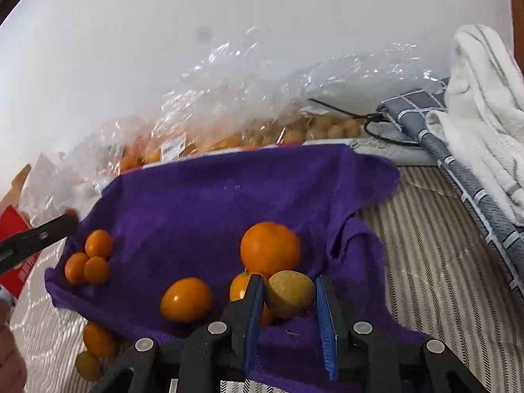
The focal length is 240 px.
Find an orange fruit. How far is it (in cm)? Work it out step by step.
Position in the image: (270, 248)
Edges: (241, 257), (298, 238)
Size in the image = √((298 - 241)² + (257 - 238)²) = 60 px
Real size ≈ 4.1 cm
Distance from the camera = focal length · real size / size in the image = 240 · 4.1 / 60 = 16.4 cm
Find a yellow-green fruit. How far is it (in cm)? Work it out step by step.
Position in the image: (290, 292)
Edges: (276, 273), (301, 312)
Size in the image = √((301 - 276)² + (312 - 273)²) = 46 px
Real size ≈ 2.3 cm
Distance from the camera = focal length · real size / size in the image = 240 · 2.3 / 46 = 12.0 cm
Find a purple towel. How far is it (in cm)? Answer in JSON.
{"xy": [177, 221], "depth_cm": 24.5}
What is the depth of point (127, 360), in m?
0.055
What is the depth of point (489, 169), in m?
0.141
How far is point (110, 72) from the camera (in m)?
0.327
